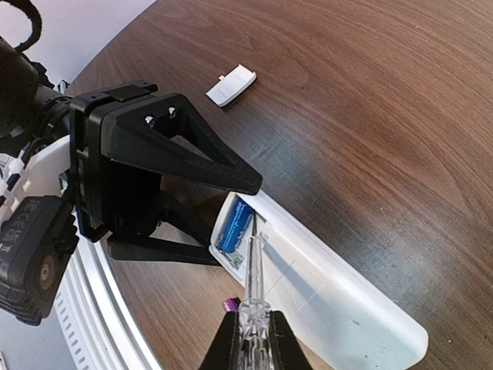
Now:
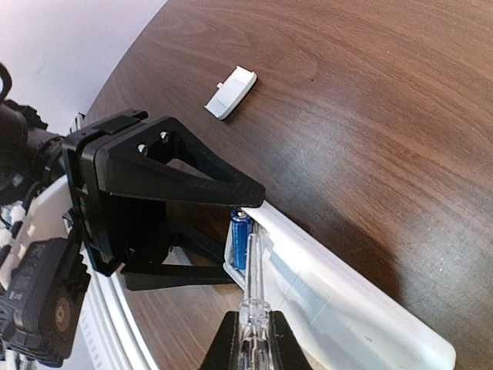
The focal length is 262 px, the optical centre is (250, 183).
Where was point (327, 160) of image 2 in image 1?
[308, 150]
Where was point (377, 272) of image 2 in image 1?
[341, 236]
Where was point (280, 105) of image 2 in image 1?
[274, 103]
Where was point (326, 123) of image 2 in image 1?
[310, 123]
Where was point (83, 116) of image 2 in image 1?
[67, 84]
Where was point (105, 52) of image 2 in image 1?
[102, 25]
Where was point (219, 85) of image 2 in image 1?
[220, 77]
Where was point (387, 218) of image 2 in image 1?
[350, 197]
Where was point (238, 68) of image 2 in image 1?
[240, 66]
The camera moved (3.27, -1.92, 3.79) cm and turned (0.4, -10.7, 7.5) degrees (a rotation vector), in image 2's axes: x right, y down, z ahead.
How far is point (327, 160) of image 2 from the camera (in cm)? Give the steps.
In image 1: (308, 150)
Lens distortion: small
With the camera's turn undone = (308, 150) rotated by (-0.4, 10.7, -7.5) degrees = (357, 139)
Parallax in x = 357 - 327 = 30 px
Pixels from centre = 357 - 250 = 107 px
Depth = (focal length * move right - pixels from centre * move ahead) / parallax = (262 * 3.27 - 107 * 3.79) / 30 = (856.74 - 405.53) / 30 = 451.21 / 30 = 15.0 cm
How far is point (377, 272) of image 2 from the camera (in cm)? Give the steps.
In image 1: (341, 236)
Lens distortion: too large to triangulate
Depth by eye: about 12.1 cm
